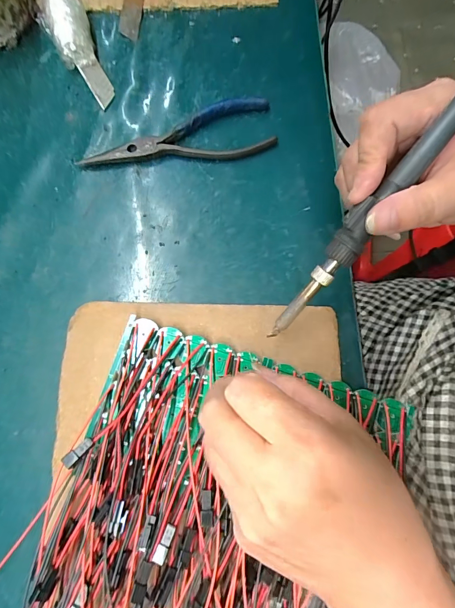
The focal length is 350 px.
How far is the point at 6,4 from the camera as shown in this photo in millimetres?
290

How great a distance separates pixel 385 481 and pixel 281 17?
1.198 ft

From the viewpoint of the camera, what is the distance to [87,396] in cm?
24.6

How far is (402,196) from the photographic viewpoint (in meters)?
0.179

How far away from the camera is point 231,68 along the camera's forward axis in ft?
0.985

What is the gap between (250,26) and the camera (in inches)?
12.09

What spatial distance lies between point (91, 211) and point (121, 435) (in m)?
0.171

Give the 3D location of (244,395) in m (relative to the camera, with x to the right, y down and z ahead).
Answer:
(0.008, 0.043, 0.166)

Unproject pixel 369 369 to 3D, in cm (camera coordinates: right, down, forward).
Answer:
(14.3, 6.5, 35.4)

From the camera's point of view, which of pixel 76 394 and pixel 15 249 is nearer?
pixel 76 394

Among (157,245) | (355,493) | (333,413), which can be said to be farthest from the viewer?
(157,245)

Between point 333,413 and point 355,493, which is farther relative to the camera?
point 333,413

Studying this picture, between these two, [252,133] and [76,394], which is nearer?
[76,394]

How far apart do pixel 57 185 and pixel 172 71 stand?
13.8 cm

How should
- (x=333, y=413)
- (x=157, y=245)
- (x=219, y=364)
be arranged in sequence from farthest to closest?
(x=157, y=245)
(x=219, y=364)
(x=333, y=413)

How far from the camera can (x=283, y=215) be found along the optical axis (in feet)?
0.896

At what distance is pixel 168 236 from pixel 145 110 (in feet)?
0.374

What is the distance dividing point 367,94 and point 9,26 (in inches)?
22.67

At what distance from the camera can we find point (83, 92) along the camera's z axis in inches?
11.70

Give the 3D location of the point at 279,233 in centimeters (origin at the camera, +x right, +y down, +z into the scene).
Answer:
(4.0, -5.5, 27.1)

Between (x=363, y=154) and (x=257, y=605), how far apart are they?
25.7 centimetres

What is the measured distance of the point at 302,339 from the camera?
251 millimetres

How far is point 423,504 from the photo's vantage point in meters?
0.267
